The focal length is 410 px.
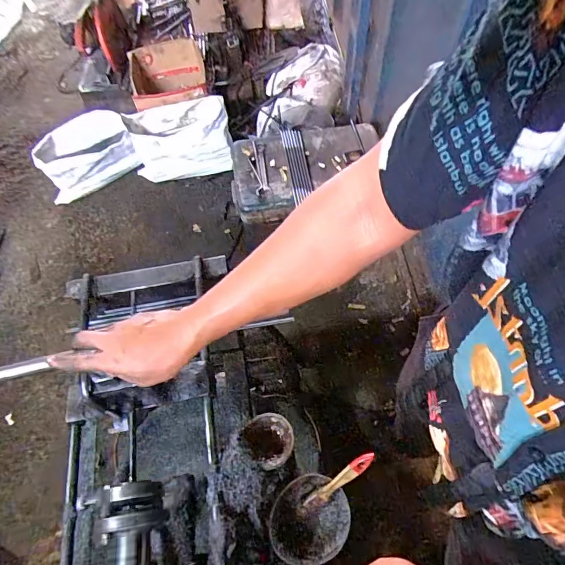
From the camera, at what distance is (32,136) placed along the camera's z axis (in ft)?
6.975

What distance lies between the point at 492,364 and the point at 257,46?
8.034 ft

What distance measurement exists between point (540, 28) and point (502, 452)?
297 millimetres

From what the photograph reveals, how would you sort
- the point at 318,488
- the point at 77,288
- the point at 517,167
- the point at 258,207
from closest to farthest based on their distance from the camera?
the point at 517,167 < the point at 318,488 < the point at 77,288 < the point at 258,207

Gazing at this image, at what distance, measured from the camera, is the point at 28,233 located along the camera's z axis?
178.9cm

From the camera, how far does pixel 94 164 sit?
5.750ft

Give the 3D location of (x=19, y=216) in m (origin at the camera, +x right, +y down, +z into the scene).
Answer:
(-1.173, -0.294, 1.827)

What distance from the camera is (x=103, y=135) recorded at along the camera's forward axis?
179.3 centimetres

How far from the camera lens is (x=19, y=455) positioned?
1.342m

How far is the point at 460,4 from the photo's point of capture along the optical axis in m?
1.309

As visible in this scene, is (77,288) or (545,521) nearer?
(545,521)

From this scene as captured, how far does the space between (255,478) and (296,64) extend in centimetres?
169.9

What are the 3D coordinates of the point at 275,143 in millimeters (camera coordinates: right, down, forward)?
(-23, -467, 1371)

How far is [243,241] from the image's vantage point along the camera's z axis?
1.794 metres

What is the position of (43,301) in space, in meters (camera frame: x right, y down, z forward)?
(-0.968, 0.078, 1.658)

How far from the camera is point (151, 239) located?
177.1 centimetres

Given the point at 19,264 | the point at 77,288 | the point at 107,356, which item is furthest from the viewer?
the point at 19,264

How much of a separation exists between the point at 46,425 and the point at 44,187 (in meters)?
1.144

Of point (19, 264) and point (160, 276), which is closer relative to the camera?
point (160, 276)

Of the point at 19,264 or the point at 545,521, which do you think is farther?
the point at 19,264

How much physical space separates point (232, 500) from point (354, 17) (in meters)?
1.548

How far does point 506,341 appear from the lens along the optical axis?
30.5 centimetres

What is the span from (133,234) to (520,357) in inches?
69.91
